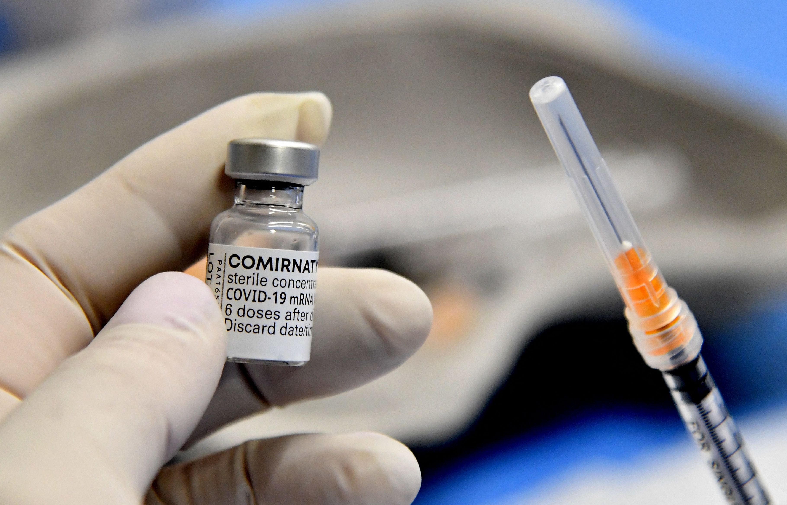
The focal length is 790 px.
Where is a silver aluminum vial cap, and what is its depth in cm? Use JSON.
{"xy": [272, 160], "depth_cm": 11.6}
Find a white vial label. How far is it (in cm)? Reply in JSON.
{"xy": [264, 300], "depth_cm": 11.3}
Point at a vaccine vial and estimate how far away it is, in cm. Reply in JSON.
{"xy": [267, 253], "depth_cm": 11.2}
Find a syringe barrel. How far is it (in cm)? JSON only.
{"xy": [715, 433], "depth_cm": 13.1}
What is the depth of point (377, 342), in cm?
13.3
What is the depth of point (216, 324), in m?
0.113
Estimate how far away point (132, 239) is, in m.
0.135
